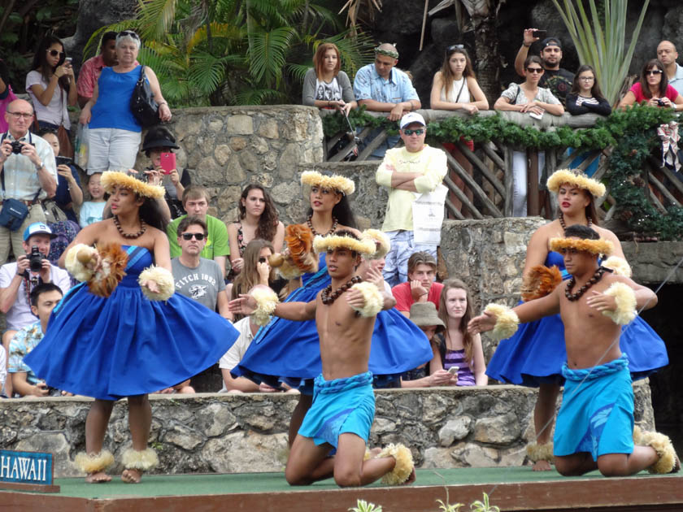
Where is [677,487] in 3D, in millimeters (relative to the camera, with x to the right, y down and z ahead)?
(1529, 1052, 10312)

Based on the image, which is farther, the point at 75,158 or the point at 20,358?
the point at 75,158

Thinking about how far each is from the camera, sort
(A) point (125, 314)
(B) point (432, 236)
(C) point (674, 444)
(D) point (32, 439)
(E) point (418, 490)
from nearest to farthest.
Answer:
(E) point (418, 490)
(A) point (125, 314)
(D) point (32, 439)
(B) point (432, 236)
(C) point (674, 444)

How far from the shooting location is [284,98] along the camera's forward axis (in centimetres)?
2623

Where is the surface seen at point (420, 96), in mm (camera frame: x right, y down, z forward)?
(1146, -2310, 32781)

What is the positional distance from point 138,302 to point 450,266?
24.6 ft

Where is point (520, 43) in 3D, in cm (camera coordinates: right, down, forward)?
(251, -297, 3172)

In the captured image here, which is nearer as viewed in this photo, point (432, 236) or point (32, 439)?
point (32, 439)

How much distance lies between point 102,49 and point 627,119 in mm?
4984

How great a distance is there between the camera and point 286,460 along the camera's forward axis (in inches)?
482

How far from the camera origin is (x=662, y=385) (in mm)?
27156

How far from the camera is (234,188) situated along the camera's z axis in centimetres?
2062

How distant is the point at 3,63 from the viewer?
2028cm

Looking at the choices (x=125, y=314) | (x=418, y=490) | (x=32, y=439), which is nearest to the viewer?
(x=418, y=490)

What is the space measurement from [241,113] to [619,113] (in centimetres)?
357

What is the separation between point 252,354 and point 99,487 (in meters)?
1.58

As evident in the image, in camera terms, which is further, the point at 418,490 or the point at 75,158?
the point at 75,158

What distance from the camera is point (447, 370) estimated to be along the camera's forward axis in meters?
14.8

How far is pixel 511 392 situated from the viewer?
1431 cm

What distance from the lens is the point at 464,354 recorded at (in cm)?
1519

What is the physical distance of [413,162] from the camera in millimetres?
18109

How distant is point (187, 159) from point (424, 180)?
3.71 meters

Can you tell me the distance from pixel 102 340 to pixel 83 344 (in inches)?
6.6
